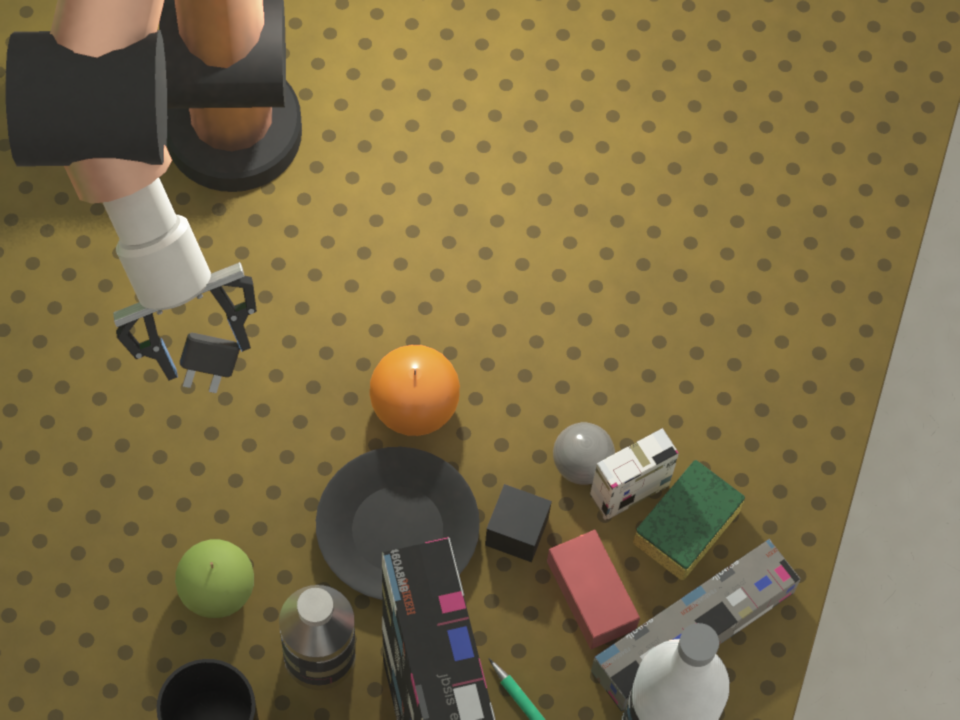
- d(the spot at pixel (403, 463), the box at (633, 474)): 22 cm
- the bottle at (680, 679) range from camera: 189 cm
- the bottle at (680, 679) ↔ the ball at (581, 451) distance: 33 cm
